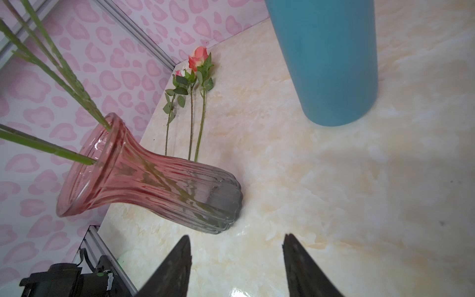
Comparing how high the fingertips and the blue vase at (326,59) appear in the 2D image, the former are lower.
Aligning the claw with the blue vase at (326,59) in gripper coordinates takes 9.0 cm to the right and 8.8 cm up.
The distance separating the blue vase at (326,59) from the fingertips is 17.2 cm.
